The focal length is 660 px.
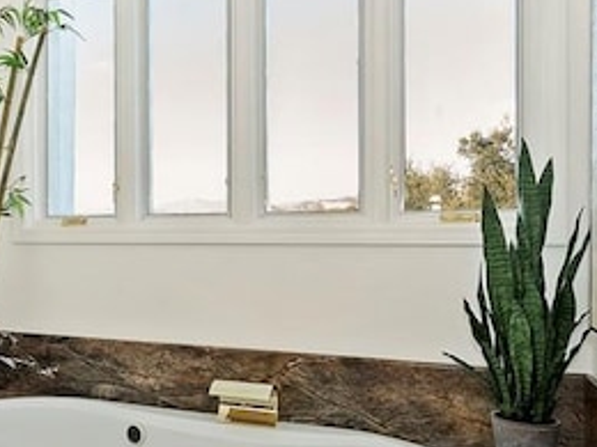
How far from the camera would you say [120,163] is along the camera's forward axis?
247 cm

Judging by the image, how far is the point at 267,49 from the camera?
7.94ft

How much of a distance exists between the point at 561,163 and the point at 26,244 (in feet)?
6.07

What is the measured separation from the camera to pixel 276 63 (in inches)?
95.0

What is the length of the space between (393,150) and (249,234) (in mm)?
532

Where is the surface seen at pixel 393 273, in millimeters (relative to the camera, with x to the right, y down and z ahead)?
(274, 166, 2200)

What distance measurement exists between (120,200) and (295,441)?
3.66 feet

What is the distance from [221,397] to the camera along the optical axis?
2087 mm

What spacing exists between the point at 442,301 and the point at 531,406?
43cm

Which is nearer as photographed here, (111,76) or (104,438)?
(104,438)

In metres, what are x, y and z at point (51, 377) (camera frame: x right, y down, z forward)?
(-0.95, 0.60, 2.38)

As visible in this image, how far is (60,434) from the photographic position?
2.10 meters

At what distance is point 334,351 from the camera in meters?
2.21

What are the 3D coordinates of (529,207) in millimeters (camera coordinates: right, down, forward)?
(545, -30, 1850)

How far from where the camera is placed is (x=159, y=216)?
8.07 ft

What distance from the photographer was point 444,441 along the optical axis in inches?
82.3

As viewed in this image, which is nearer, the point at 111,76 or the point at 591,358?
the point at 591,358

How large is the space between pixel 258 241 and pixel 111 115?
82 centimetres

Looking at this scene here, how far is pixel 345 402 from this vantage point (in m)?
2.16

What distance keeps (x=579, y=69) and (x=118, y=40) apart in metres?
1.52

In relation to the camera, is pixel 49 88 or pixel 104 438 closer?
pixel 104 438
